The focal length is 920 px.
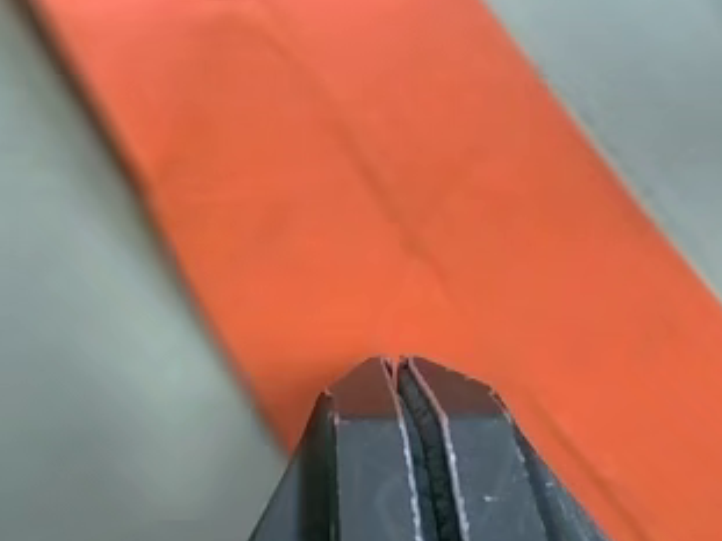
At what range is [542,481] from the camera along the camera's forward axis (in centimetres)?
7.0

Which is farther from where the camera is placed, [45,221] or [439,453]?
[45,221]

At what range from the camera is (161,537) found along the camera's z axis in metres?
0.087

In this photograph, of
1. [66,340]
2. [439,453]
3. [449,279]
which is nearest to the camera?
[439,453]

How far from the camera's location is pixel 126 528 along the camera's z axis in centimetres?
8.7

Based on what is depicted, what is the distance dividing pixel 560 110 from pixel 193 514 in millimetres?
85

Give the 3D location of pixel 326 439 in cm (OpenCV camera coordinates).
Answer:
(-0.3, 1.4, 7.4)

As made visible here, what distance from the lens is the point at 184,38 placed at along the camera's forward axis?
0.115 metres

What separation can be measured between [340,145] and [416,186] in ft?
0.038

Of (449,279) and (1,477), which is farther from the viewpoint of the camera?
(449,279)

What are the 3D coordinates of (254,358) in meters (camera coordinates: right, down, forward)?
(-0.012, 0.010, 0.099)

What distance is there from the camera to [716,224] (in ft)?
0.471

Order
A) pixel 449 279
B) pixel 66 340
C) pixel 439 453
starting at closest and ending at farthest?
pixel 439 453, pixel 66 340, pixel 449 279

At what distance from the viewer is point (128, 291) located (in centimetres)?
10.0

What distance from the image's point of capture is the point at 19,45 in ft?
0.360

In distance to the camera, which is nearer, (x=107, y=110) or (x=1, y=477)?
(x=1, y=477)

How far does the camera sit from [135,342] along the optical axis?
0.097m

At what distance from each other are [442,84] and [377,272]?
36mm

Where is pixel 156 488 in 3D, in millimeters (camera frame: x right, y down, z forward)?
(-21, 22, 90)

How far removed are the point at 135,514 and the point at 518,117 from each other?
0.081 metres

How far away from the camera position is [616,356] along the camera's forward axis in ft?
0.395
